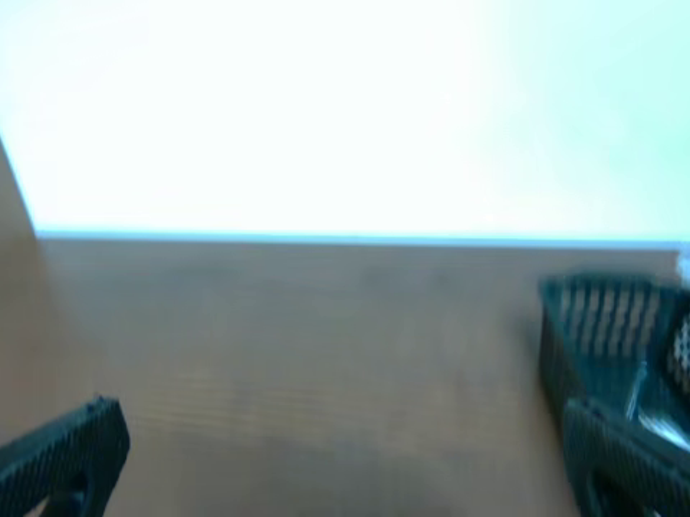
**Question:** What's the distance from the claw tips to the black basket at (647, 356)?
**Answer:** about 42 cm

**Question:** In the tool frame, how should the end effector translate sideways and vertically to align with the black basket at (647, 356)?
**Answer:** right 27 cm, down 19 cm

